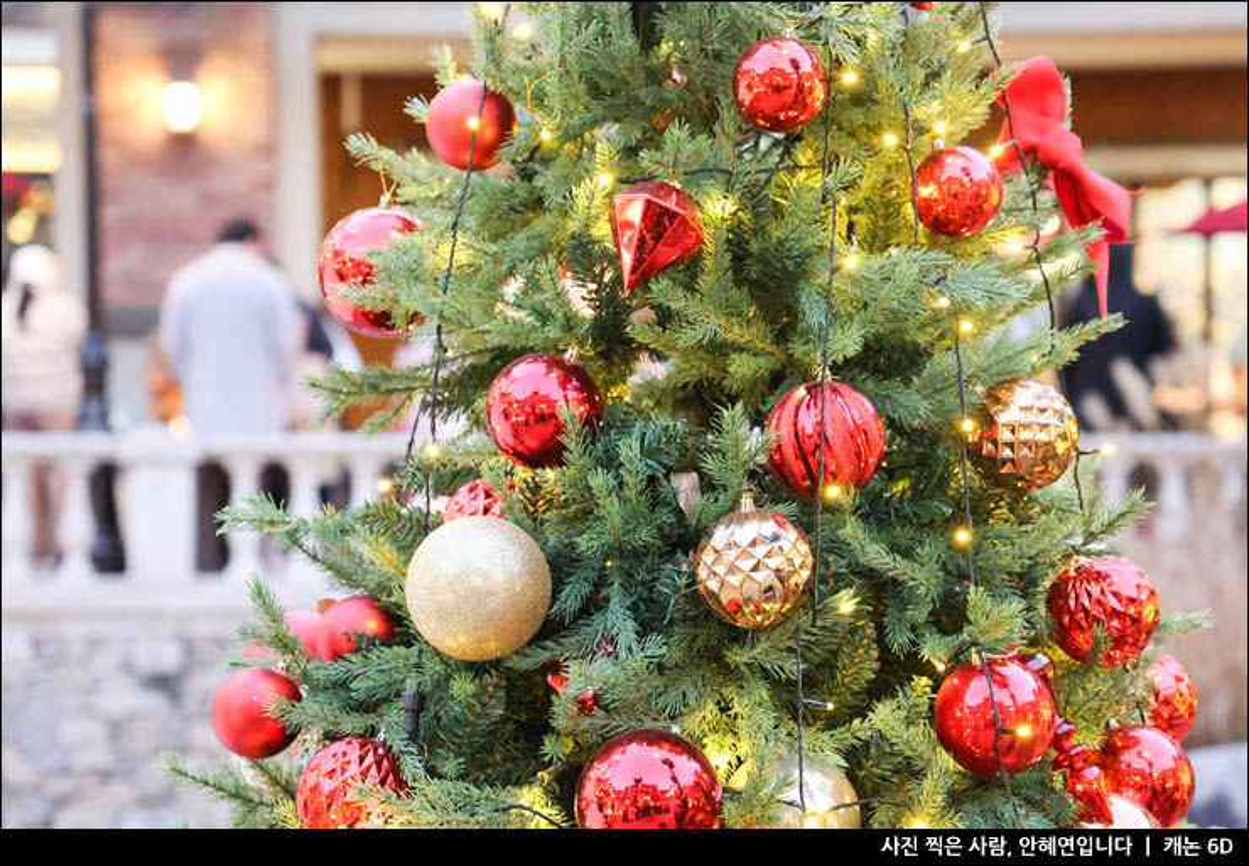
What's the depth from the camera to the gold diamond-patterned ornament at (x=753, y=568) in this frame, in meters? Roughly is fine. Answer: Roughly 1.2 m from the viewpoint.
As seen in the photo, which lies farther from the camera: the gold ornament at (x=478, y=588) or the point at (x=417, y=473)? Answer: The more distant is the point at (x=417, y=473).
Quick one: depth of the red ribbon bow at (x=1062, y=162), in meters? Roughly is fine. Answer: Somewhere near 1.4 m.
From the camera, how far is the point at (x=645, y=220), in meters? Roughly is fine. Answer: It's roughly 1.2 m from the lens.
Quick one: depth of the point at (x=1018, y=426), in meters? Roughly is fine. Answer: 1.3 m or so.
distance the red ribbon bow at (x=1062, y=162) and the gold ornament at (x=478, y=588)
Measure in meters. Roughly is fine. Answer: Best guess: 0.6 m.
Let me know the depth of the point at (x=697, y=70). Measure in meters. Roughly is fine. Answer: 1.4 m.
